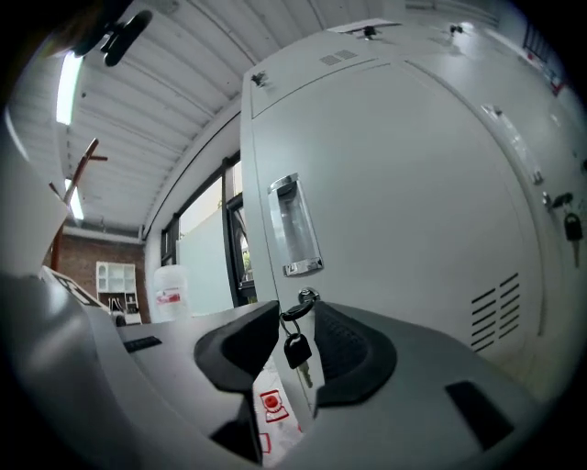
Locate a locker door and estimate the distance from the camera (inches). x=413, y=212, 3.6 inches
